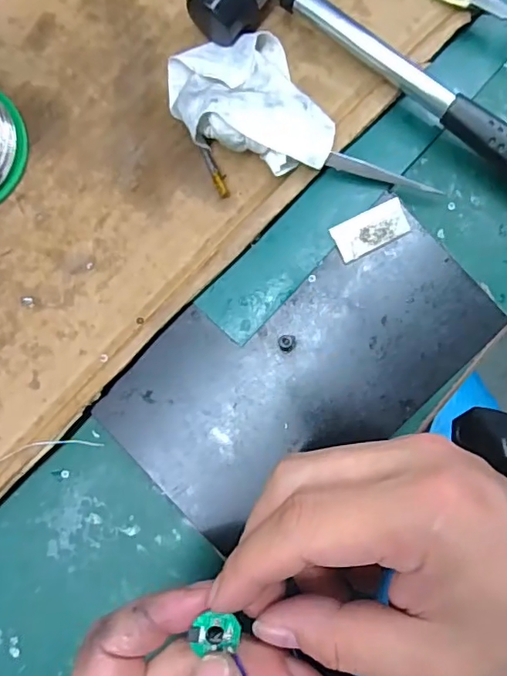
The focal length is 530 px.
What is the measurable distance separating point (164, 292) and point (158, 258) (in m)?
0.018

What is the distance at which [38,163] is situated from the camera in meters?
0.288

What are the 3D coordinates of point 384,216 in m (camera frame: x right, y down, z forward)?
(0.069, -0.063, 0.276)

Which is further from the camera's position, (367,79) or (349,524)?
(367,79)

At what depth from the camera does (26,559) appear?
0.280m

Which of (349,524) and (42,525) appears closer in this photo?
(349,524)

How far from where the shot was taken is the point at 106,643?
7.40 inches

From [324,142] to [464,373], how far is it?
0.136 meters

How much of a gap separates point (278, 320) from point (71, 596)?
0.177m

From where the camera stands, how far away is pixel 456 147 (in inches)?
11.02

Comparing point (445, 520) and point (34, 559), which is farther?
point (34, 559)

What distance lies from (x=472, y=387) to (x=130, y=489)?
0.281 metres

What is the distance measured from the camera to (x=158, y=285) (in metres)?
0.274

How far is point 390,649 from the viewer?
160 mm

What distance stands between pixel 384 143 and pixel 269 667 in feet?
0.815

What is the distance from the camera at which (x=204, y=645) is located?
0.600 ft

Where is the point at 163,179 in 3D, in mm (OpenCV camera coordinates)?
(-44, -79, 280)

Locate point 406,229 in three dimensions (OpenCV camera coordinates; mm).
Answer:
(80, -56, 276)

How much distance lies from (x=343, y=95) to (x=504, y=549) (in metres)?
0.229

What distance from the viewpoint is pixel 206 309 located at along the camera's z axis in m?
0.277

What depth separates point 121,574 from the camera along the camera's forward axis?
0.902 feet
